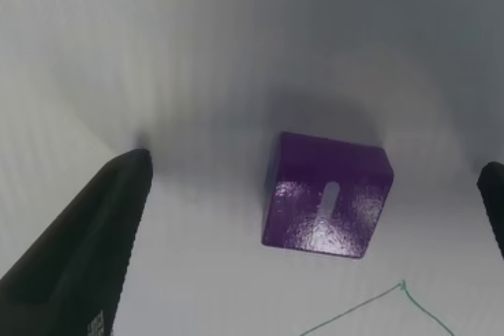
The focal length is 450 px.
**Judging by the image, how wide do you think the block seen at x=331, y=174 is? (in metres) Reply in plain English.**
The physical width of the block seen at x=331, y=174 comes out to 0.030 m.

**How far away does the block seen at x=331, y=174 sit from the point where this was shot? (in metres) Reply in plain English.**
The block seen at x=331, y=174 appears at a camera distance of 0.112 m.

